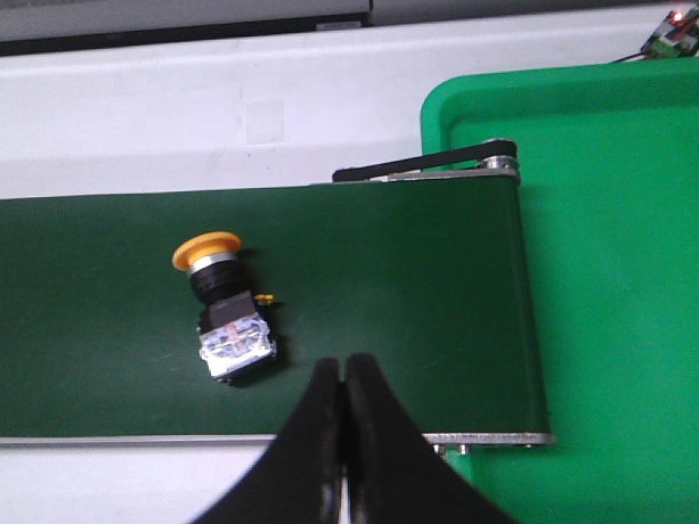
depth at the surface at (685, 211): 0.392 metres.
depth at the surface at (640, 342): 0.361 metres.
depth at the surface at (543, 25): 0.459 metres.
